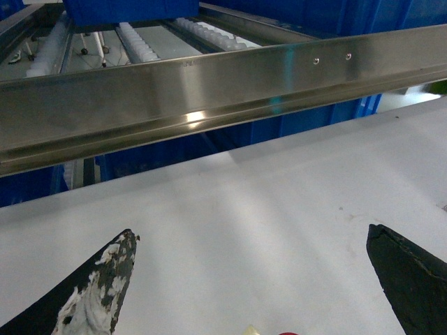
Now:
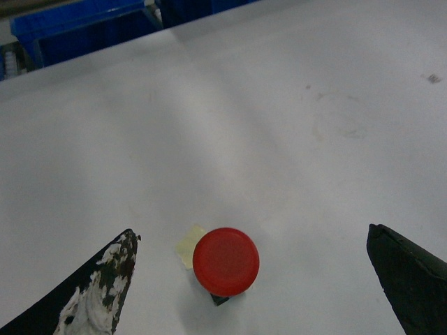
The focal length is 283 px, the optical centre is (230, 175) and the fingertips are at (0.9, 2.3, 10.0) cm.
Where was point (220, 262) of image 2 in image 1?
out of view
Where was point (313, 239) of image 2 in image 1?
out of view
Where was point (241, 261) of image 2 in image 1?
out of view
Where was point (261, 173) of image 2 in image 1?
[305, 283]
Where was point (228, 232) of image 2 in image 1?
out of view
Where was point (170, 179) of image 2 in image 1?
[229, 281]
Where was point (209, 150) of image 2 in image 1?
[261, 257]
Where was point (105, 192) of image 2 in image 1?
[175, 287]
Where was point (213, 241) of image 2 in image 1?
out of view
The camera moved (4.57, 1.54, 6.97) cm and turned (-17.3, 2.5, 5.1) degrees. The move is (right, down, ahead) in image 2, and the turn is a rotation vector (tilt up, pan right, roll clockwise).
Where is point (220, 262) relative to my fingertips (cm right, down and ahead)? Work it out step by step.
In image 1: out of view, so can't triangulate
Depth ≈ 15.6 cm
Right of the camera = (x - centre x) * depth / focal length = (220 - 230) * 15.6 / 283 = -0.6 cm
Down from the camera = (y - centre y) * depth / focal length = (262 - 175) * 15.6 / 283 = 4.8 cm
Offset = (right, down, depth) - fingertips = (-0.6, 4.8, 15.6) - (0.9, 2.3, 10.0) = (-1.5, 2.5, 5.6) cm
If I closed now, would that point be between the fingertips? no
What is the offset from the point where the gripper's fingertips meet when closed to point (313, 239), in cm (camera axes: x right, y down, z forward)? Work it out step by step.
In image 1: out of view, so can't triangulate
Depth ≈ 23.6 cm
Right of the camera = (x - centre x) * depth / focal length = (313 - 230) * 23.6 / 283 = 6.9 cm
Down from the camera = (y - centre y) * depth / focal length = (239 - 175) * 23.6 / 283 = 5.3 cm
Offset = (right, down, depth) - fingertips = (6.9, 5.3, 23.6) - (0.9, 2.3, 10.0) = (6.0, 3.0, 13.6) cm
If I closed now, would that point be between the fingertips? no
